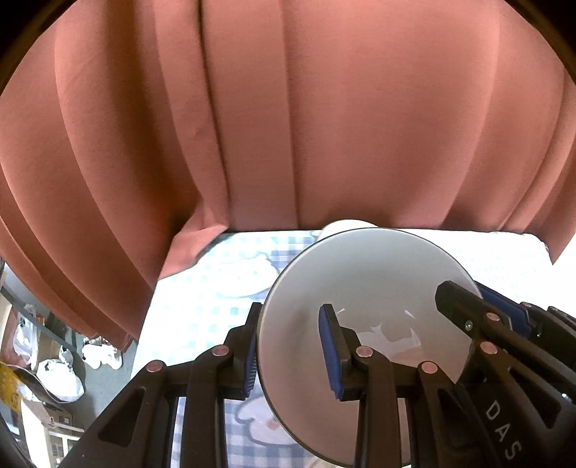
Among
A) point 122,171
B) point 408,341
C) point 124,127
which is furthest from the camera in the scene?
point 122,171

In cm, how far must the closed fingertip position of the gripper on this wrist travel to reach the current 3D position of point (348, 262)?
4.6

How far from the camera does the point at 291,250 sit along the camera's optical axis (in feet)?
1.276

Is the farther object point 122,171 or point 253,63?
point 122,171

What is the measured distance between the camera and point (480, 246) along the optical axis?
39.7cm

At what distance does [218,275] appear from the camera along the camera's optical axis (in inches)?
13.86

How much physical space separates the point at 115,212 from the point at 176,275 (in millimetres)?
160

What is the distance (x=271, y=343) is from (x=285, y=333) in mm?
13

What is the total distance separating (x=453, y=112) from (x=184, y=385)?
0.427 meters

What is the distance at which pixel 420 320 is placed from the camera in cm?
12.5

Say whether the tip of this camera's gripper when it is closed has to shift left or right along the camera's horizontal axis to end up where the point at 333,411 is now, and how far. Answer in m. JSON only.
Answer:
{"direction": "right", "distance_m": 0.023}

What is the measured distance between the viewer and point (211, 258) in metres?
0.376

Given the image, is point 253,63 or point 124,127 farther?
point 124,127

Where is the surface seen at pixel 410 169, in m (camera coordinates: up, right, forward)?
(0.141, 0.205, 0.319)

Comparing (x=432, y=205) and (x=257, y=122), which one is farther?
(x=432, y=205)

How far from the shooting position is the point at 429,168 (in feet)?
1.030

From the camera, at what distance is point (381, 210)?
0.397 meters

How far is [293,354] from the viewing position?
0.367 feet

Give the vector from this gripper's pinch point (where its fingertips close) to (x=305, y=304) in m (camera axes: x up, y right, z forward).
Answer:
(0.004, 0.009, -0.003)

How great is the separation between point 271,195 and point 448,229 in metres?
0.421

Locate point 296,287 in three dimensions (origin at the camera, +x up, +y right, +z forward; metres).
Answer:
(-0.020, 0.004, 0.122)

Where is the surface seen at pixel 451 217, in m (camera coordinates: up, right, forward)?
(0.079, 0.370, 0.406)

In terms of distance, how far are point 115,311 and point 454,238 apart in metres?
0.923

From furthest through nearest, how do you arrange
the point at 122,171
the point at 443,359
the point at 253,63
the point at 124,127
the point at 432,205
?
the point at 432,205 > the point at 122,171 > the point at 124,127 > the point at 253,63 > the point at 443,359

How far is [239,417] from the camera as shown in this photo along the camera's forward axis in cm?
20.9

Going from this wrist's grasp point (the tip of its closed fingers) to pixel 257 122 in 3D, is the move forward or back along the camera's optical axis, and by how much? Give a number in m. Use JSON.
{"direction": "forward", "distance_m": 0.111}

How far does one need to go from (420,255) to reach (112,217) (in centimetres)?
42.2
